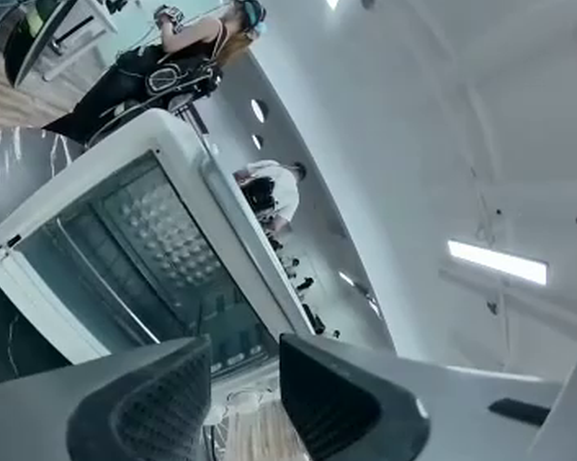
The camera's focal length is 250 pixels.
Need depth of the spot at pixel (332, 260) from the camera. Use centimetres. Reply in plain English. The range from the camera to the spot at pixel (332, 260) is 481.5 centimeters.
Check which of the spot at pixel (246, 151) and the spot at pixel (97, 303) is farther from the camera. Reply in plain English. Depth comparison of the spot at pixel (246, 151) and the spot at pixel (97, 303): the farther is the spot at pixel (246, 151).
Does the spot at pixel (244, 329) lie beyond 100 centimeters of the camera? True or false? False.
